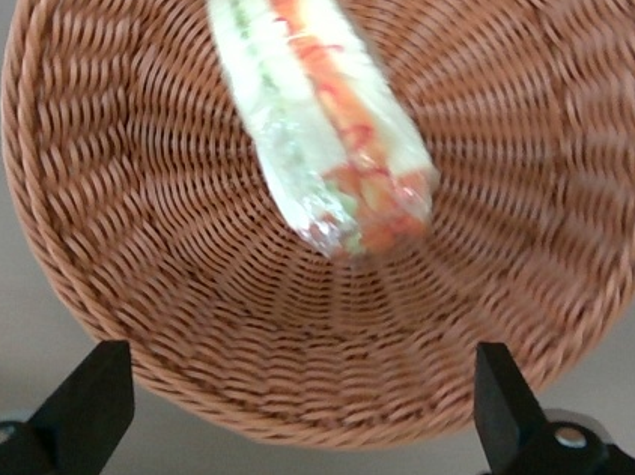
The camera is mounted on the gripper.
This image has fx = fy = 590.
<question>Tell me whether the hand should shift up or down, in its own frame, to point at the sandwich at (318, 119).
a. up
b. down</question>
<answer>a</answer>
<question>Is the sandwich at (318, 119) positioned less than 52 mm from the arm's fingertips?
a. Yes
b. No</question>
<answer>b</answer>
